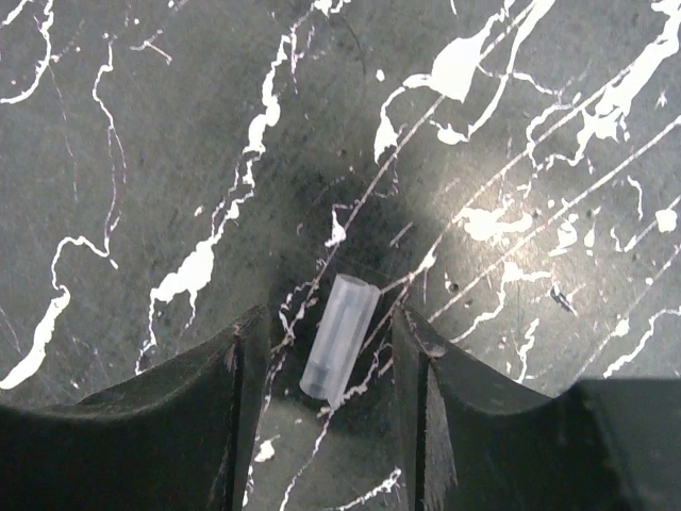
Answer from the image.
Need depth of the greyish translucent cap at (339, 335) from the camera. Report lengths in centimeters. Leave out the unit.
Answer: 14.7
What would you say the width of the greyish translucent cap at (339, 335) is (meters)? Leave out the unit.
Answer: 0.015
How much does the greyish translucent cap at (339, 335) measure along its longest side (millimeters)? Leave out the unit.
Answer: 42
